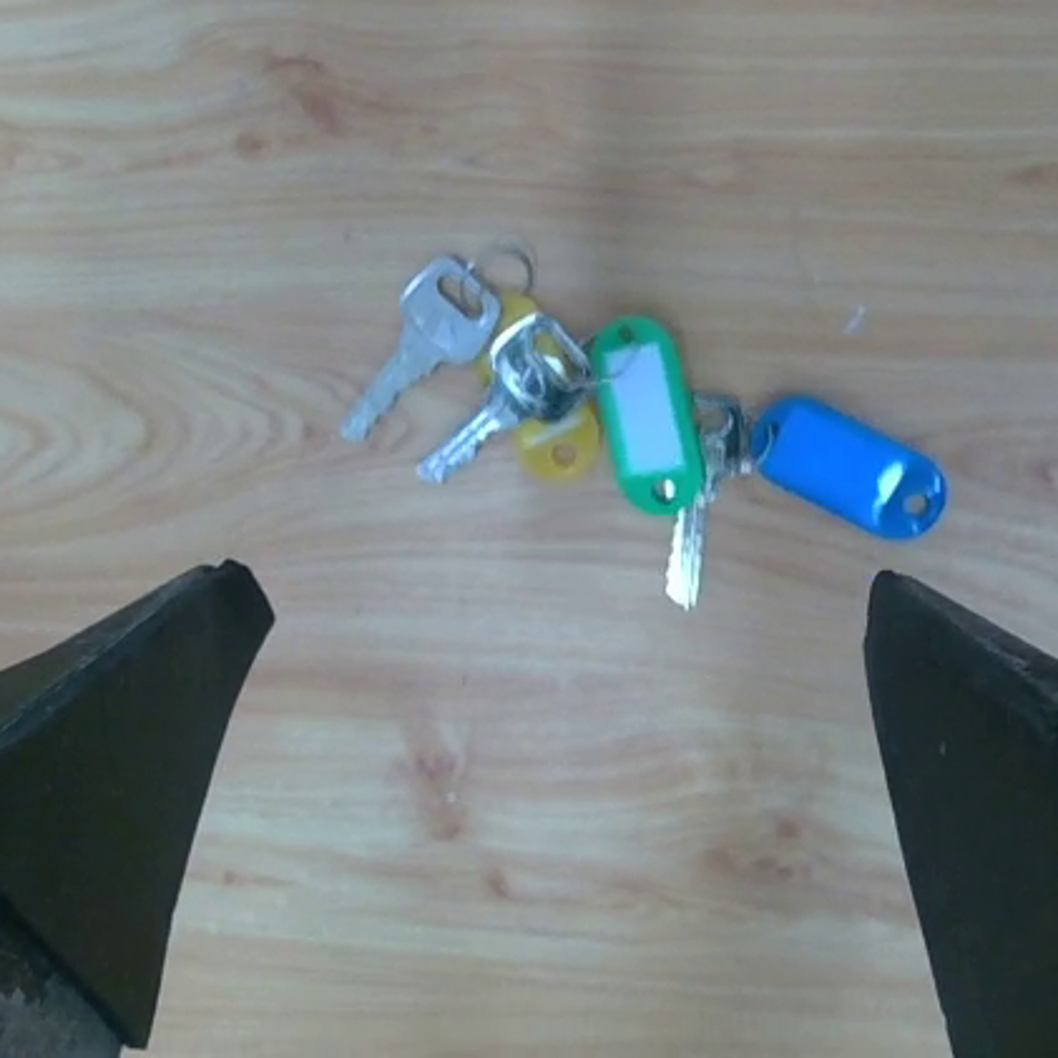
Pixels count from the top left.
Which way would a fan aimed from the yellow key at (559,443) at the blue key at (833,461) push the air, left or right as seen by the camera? right
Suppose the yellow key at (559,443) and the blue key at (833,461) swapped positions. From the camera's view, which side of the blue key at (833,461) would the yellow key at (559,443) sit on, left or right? right
